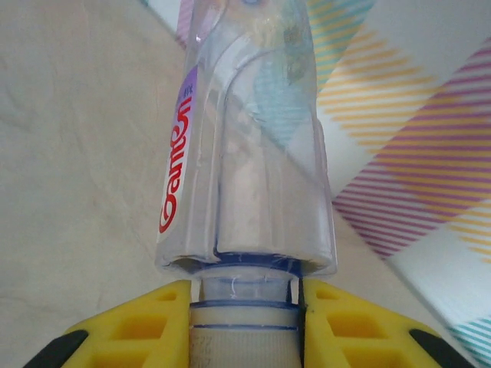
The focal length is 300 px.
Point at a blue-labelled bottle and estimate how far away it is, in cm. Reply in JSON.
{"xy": [246, 224], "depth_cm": 7.7}
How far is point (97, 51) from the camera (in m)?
0.40
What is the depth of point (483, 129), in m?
0.23
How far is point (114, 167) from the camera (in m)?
0.30
